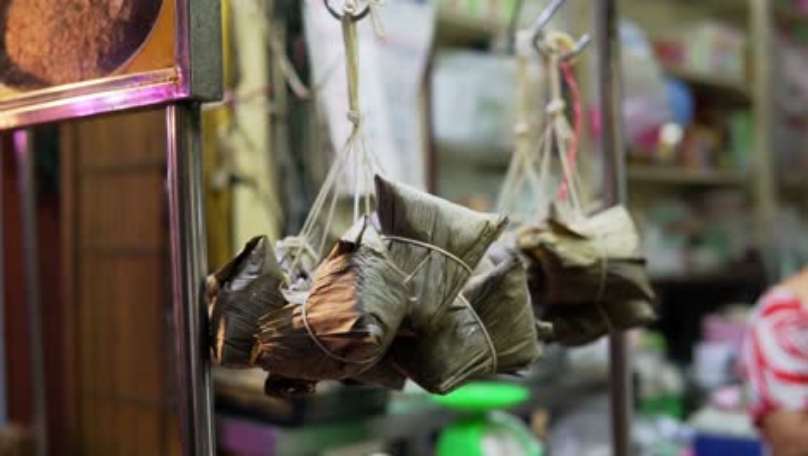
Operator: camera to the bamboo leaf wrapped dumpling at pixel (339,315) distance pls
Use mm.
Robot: 760
